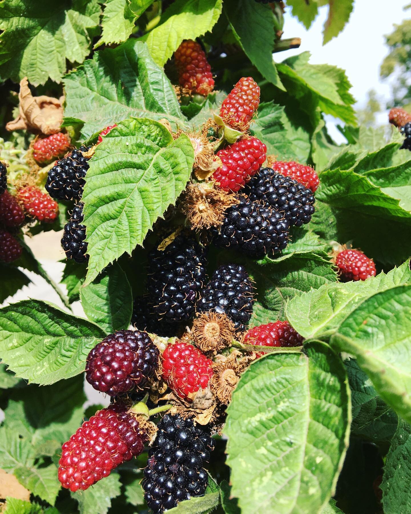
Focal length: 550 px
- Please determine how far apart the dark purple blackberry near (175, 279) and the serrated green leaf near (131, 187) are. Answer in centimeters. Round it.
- 3 centimeters.
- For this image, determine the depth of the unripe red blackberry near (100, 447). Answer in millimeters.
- 159 millimeters.
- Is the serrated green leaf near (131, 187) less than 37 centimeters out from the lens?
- Yes.
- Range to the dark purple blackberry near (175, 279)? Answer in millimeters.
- 183 millimeters.
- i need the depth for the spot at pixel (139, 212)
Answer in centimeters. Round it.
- 18 centimeters.
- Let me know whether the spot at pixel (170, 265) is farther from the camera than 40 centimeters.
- No.
